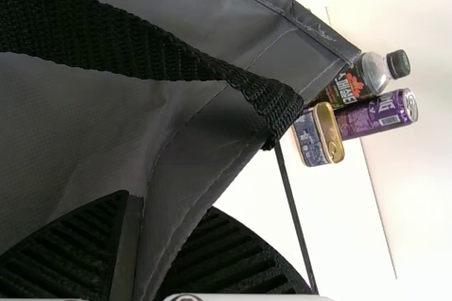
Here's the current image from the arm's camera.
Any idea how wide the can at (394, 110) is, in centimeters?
4.7 centimeters
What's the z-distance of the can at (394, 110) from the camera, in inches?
20.4 inches
